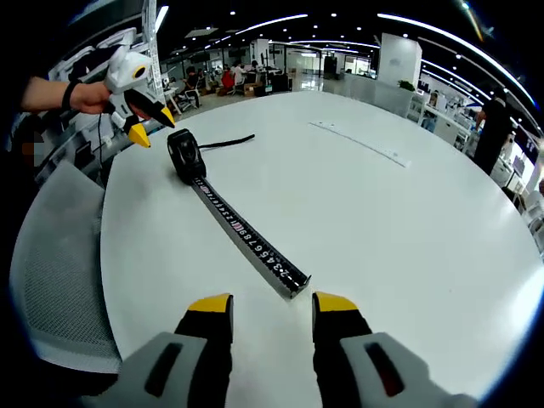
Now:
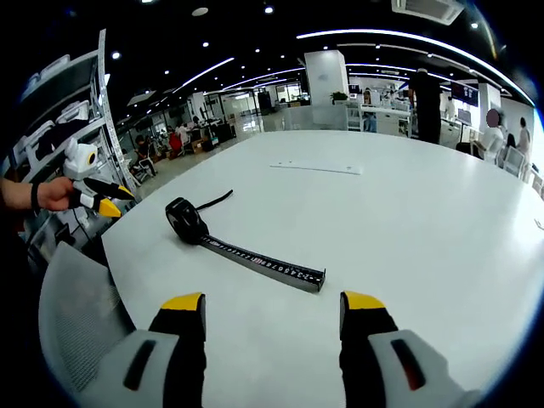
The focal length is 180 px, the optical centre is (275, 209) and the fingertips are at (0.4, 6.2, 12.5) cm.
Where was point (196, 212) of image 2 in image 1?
[197, 149]
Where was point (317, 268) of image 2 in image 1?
[302, 269]
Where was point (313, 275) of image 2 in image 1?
[294, 276]
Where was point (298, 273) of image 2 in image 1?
[277, 264]
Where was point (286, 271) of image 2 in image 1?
[262, 255]
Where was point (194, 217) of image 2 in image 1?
[192, 153]
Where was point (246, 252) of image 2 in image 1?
[232, 210]
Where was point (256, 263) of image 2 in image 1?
[234, 229]
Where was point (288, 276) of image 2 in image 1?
[262, 264]
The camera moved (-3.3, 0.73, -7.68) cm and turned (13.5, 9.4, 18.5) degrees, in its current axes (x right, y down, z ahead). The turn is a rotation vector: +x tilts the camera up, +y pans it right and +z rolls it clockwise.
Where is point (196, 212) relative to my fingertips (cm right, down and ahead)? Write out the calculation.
Match in image 1: (197, 149)
Lens distortion: too large to triangulate
Estimated depth ≈ 32.9 cm
Right of the camera ≈ -15.4 cm
Down from the camera ≈ 0.7 cm
From the fingertips = (right, down, depth) - fingertips = (-15.4, 0.7, 32.9) - (0.4, 6.2, 12.5) = (-15.8, -5.5, 20.4) cm
Would closing now pinch that exact spot? no
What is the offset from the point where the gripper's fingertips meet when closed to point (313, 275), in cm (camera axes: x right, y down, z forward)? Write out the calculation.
Match in image 1: (294, 276)
Lens distortion: small
Corrected for the turn = (294, 276) rotated by (-13.5, -9.4, -18.5) degrees = (295, 322)
Disparity in y = 322 - 275 = 47 px
Pixels from centre = 322 - 209 = 113 px
Depth = (focal length * move down - pixels from centre * move ahead) / disparity = (180 * 0.73 - 113 * (-7.68)) / 47 = (131.4 - (-867.84)) / 47 = 999.24 / 47 = 21.3 cm
Right of the camera ≈ 4.8 cm
Down from the camera ≈ 8.4 cm
From the fingertips = (right, down, depth) - fingertips = (4.8, 8.4, 21.3) - (0.4, 6.2, 12.5) = (4.4, 2.2, 8.8) cm
Would closing now pinch that exact spot? no
